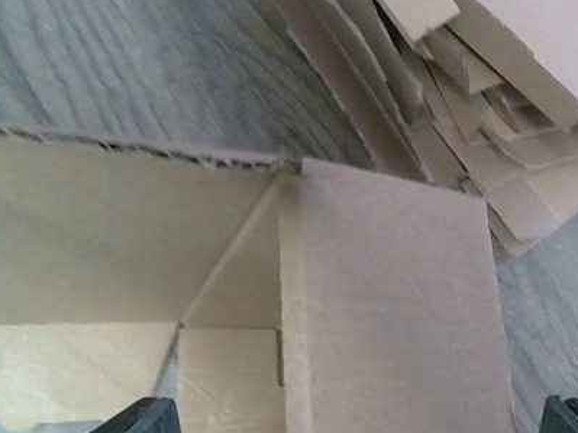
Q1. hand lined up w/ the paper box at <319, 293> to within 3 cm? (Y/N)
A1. Y

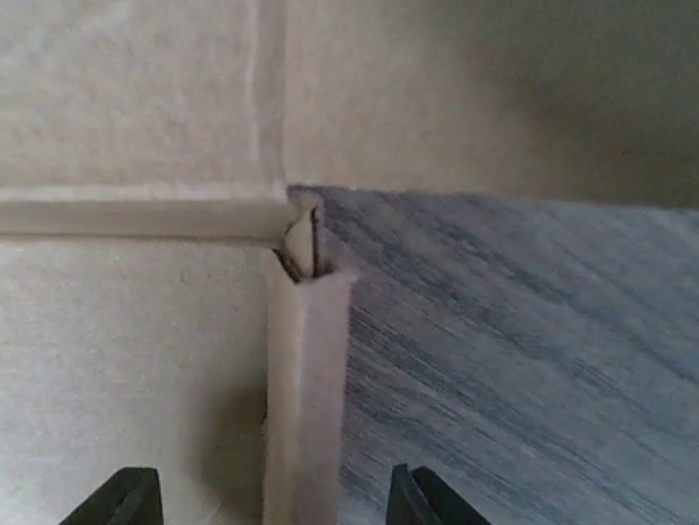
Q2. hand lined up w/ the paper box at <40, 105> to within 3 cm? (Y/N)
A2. N

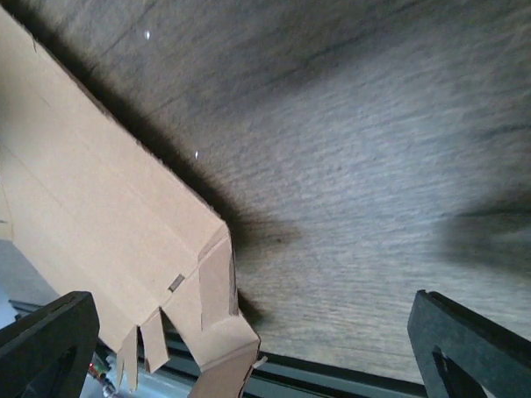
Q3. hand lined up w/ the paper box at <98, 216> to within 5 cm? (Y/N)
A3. N

